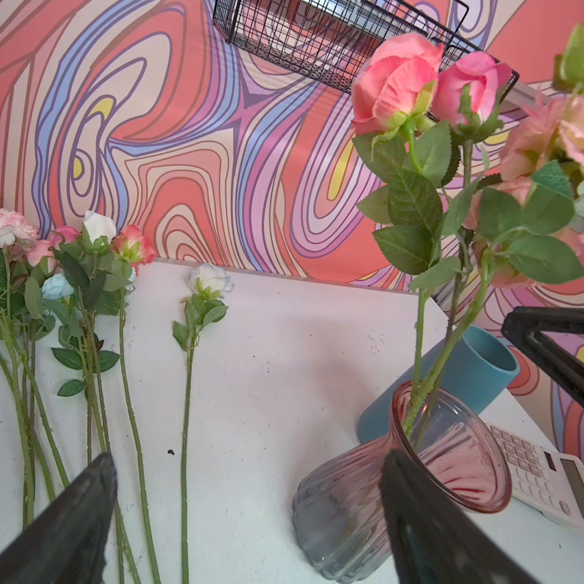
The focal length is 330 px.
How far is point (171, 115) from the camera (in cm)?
53.2
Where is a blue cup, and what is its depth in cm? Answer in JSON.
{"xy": [482, 368], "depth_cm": 35.7}
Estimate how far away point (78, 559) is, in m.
0.077
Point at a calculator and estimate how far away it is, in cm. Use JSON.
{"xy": [553, 483], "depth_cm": 51.6}
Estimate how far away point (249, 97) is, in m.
0.544
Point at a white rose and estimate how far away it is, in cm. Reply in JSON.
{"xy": [209, 281], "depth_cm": 57.8}
